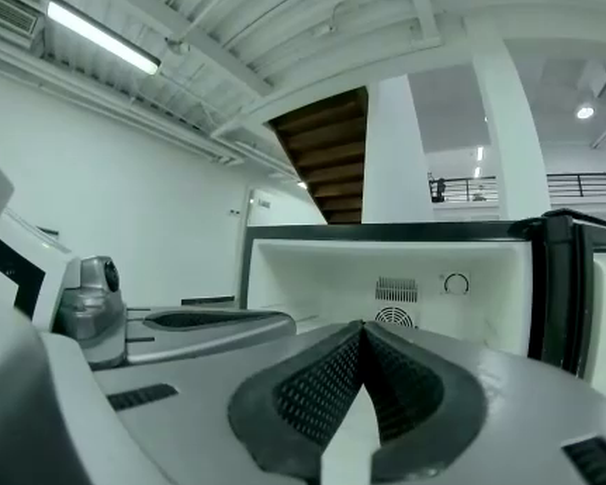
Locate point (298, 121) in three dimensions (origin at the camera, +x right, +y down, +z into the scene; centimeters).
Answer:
(-12.2, -163.3, 266.8)

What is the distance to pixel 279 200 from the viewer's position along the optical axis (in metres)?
4.996

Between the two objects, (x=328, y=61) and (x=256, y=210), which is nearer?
(x=328, y=61)

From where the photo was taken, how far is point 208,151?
362.7 centimetres

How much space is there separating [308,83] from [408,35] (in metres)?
1.141

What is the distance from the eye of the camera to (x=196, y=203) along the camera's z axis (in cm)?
370.4

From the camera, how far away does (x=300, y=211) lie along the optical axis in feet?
17.900

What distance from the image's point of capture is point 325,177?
3.170m

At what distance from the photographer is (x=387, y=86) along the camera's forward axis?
75.19 inches

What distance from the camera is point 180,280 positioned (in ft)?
11.611

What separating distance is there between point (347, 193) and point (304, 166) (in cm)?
82.0

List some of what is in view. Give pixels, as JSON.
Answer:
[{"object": "fridge", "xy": [387, 263]}]

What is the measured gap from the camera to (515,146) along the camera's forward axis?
78.5cm

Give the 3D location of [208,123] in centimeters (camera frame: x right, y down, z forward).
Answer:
(-164.2, -188.8, 320.6)

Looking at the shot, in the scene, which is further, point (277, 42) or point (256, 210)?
point (256, 210)

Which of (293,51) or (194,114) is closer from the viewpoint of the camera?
(293,51)

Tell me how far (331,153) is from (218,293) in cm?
315.0

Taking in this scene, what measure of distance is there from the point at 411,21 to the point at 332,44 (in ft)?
2.754
